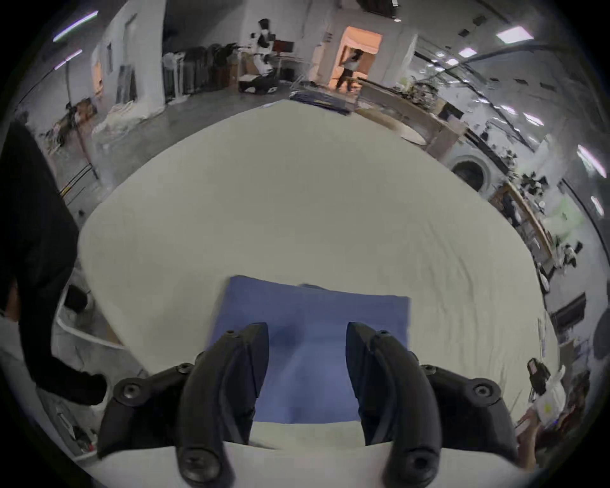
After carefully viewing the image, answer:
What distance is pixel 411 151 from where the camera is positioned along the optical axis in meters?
0.653

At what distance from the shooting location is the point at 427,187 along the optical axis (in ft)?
1.590

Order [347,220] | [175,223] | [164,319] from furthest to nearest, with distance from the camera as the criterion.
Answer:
[347,220], [175,223], [164,319]

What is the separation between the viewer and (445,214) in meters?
0.431

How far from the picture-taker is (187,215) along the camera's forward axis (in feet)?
0.799

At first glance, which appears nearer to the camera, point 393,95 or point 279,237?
point 279,237

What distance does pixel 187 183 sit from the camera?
0.902ft

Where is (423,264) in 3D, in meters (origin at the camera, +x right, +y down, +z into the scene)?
(0.230, 0.040, 0.304)

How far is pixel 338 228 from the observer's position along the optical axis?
11.65 inches

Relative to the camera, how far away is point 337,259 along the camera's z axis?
26.5 cm

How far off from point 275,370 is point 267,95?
395.8cm

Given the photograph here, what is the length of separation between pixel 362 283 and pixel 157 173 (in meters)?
0.441

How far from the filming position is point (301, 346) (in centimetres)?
19.2

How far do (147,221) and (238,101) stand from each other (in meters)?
3.310

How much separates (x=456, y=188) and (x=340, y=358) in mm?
831

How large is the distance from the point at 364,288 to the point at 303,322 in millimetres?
103

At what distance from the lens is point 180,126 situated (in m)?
1.691

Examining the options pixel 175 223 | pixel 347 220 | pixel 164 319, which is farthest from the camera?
pixel 347 220

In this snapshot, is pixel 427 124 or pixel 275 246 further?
pixel 427 124

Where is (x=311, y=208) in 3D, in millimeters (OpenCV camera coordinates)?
(10, -61, 304)

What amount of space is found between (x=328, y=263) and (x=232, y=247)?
13.8 centimetres

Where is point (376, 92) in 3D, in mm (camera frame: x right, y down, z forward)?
(560, -1207, 1027)
